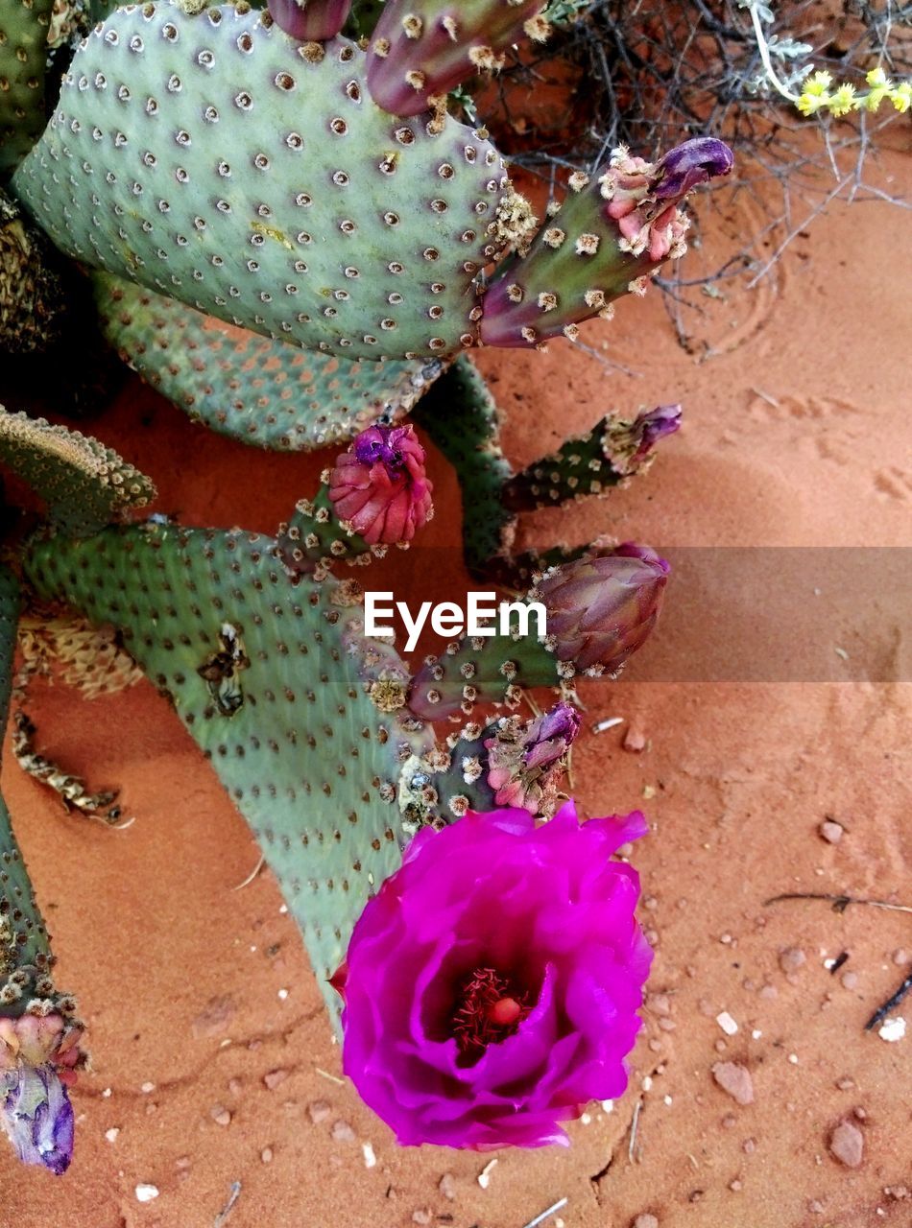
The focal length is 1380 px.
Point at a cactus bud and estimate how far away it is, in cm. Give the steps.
Location: (602, 605)
Opposite edges: (555, 652), (657, 554)
Apparent span = sqrt((657 - 555)**2 + (652 - 554)**2) = 141 px
Real span ~ 3.1 cm
Depth = focal length * real span / apparent span = 1380 * 3.1 / 141 = 30.3 cm
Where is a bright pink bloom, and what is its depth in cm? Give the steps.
Location: (495, 979)
Opposite edges: (412, 1144), (574, 810)
Apparent span = sqrt((574 - 412)**2 + (1144 - 810)**2) = 371 px
Real span ~ 7.5 cm
Depth = focal length * real span / apparent span = 1380 * 7.5 / 371 = 27.9 cm
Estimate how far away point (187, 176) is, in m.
0.319
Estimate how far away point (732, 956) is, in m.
0.441
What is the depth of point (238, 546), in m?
0.379
